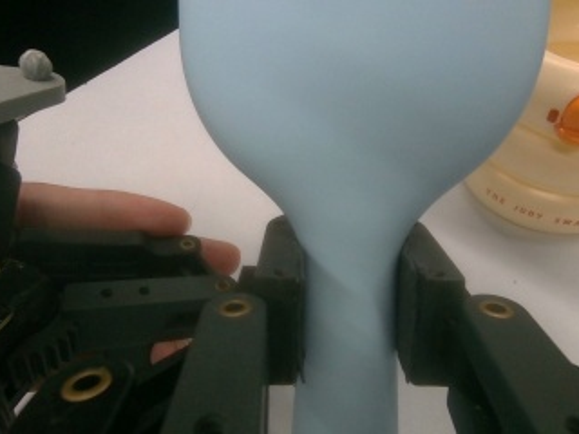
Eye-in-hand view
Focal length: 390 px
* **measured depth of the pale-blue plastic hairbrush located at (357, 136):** 7.4 cm
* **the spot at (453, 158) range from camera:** 7.7 cm
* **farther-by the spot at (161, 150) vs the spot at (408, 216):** 23.0 cm
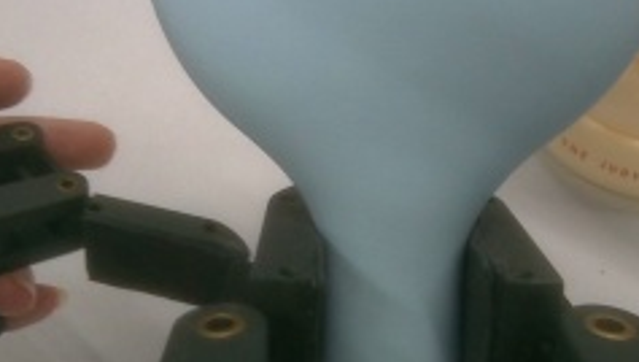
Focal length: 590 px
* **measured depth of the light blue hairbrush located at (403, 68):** 7.5 cm
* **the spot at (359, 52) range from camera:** 7.5 cm
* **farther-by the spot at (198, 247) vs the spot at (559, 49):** 6.4 cm
